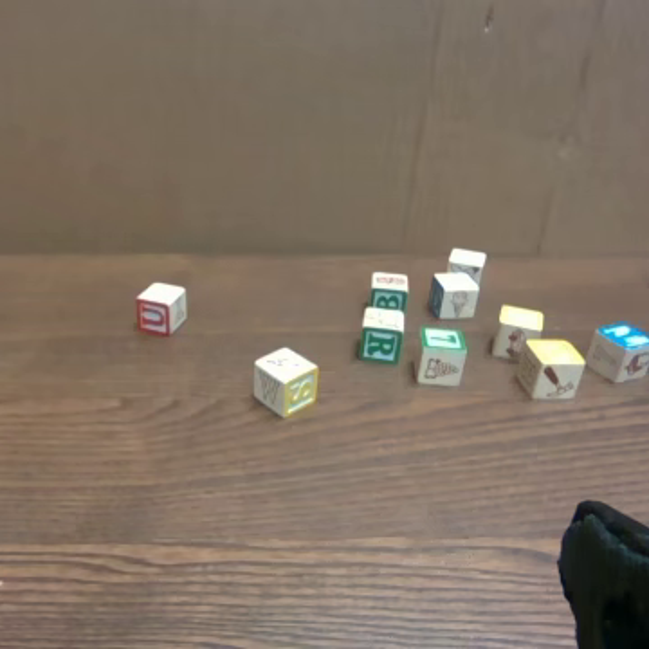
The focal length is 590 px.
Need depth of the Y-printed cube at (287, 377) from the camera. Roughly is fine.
approximately 38 cm
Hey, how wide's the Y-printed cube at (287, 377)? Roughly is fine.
approximately 4 cm
